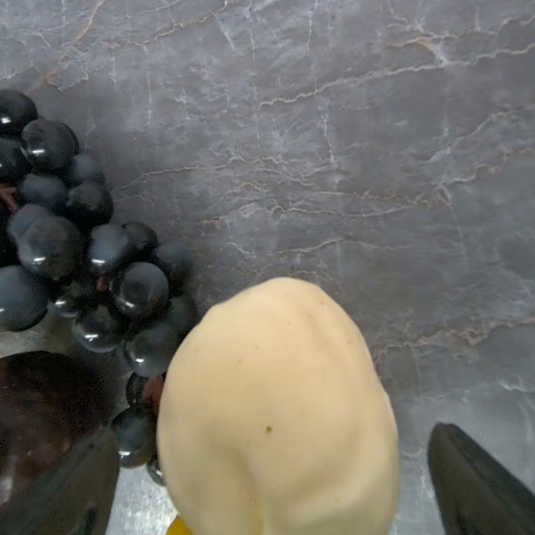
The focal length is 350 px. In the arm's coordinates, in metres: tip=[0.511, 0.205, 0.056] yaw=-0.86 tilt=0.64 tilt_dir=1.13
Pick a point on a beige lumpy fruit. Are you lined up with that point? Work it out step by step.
Beige lumpy fruit: pixel (277, 431)
Spot straight below the gripper: (267, 443)
Gap right in the picture ≈ 0.008 m
Gap up in the picture ≈ 0.010 m
Picture right, in the arm's axes = (cos(yaw), sin(yaw)) = (cos(-0.86), sin(-0.86)) = (0.652, -0.758)
Picture up, in the arm's axes = (-sin(yaw), cos(yaw)) = (0.758, 0.652)
Move = gap right * picture right + gap up * picture up = 0.008 * (0.652, -0.758) + 0.010 * (0.758, 0.652) = (0.013, 0.000) m
Goal = tip + move = (0.511, 0.205) + (0.013, 0.000) = (0.524, 0.205) m
Distance to move = sqrt(0.013^2 + 0.000^2) = 0.013 m
Lined up (within 0.02 m)? 0.013 < 0.02, so yes
